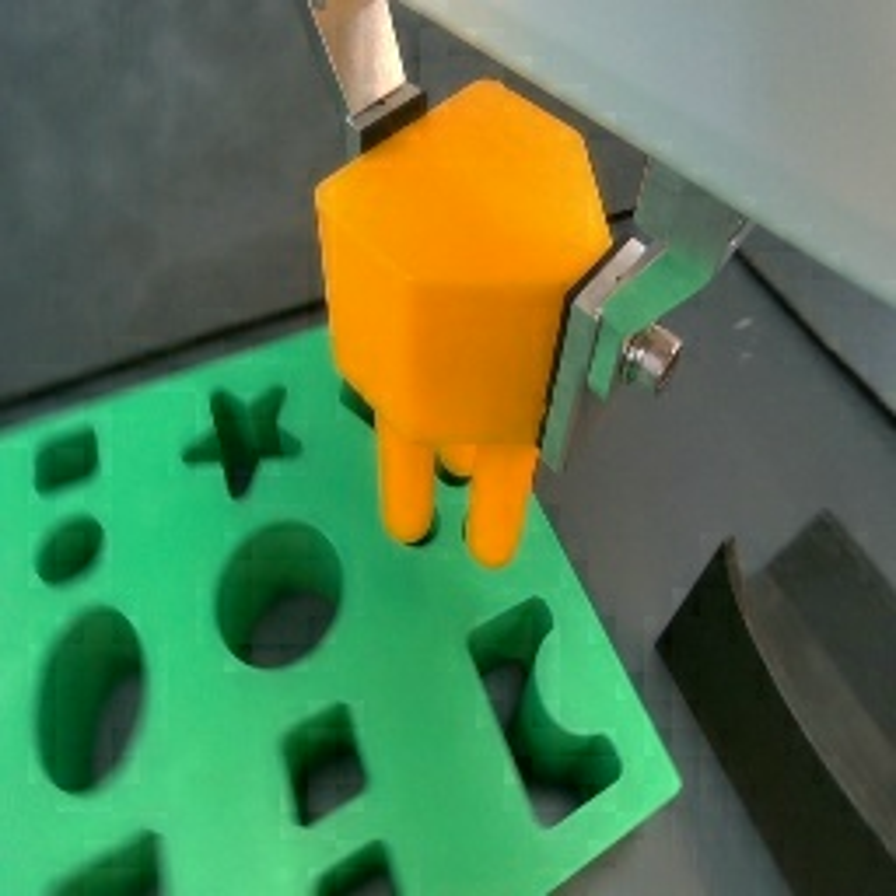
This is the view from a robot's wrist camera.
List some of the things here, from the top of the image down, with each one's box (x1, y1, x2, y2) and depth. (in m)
1. green shape sorting board: [0, 332, 679, 896]; 0.213 m
2. black curved block: [658, 514, 896, 896]; 0.275 m

